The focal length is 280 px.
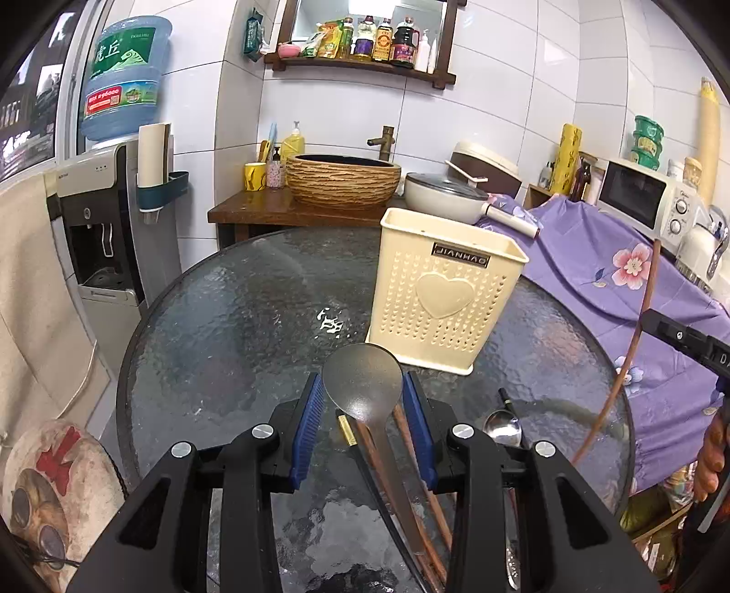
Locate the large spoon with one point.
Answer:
[365, 388]

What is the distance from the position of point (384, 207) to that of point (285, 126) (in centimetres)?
58.0

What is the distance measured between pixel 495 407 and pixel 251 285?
38.0cm

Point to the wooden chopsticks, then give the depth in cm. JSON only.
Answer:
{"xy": [433, 501], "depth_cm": 18.0}

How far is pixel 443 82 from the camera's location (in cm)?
82.5

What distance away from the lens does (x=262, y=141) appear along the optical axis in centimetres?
97.4

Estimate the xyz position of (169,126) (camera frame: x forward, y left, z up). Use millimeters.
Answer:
(452, 482, 446)

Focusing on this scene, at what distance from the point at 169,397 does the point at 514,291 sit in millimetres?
605

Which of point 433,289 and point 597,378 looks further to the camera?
point 597,378

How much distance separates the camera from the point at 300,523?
0.522 feet

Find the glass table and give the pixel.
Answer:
(219,329)

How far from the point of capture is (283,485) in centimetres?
6.5

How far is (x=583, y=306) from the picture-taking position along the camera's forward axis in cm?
63.1

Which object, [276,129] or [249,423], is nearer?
[249,423]

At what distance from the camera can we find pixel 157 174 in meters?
0.496

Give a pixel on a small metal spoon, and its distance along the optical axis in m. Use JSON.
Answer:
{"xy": [503, 427], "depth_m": 0.227}

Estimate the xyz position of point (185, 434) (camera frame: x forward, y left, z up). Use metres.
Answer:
(0.198, 0.163, -0.116)

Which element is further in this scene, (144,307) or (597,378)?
(144,307)

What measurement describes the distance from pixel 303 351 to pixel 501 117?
1294 mm

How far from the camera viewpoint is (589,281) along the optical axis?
660 mm

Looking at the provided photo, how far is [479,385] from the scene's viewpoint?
0.989 ft
